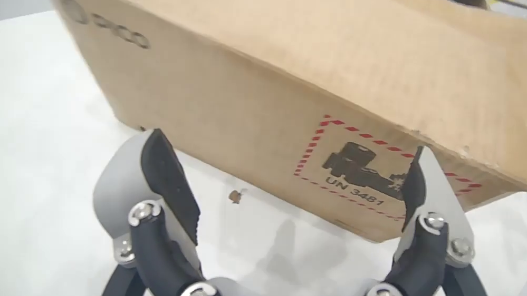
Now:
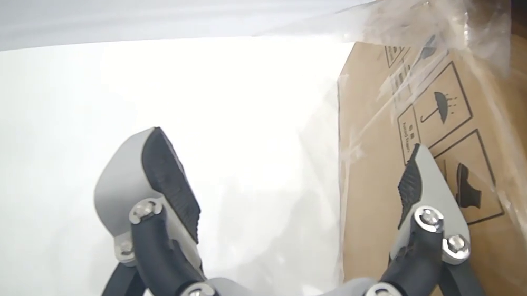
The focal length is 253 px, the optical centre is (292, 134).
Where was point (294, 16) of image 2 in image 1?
hidden
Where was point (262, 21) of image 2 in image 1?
hidden
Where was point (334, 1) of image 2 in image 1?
out of view
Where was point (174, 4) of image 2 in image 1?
hidden
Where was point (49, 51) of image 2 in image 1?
out of view
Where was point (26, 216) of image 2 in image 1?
out of view
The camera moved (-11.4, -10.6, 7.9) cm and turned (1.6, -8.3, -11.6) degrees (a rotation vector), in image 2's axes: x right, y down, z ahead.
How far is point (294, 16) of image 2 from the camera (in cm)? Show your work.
Match in image 1: hidden, so can't triangulate
Depth by eye ≈ 142.0 cm
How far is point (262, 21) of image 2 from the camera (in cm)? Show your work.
Match in image 1: hidden, so can't triangulate
Depth by eye ≈ 133.3 cm
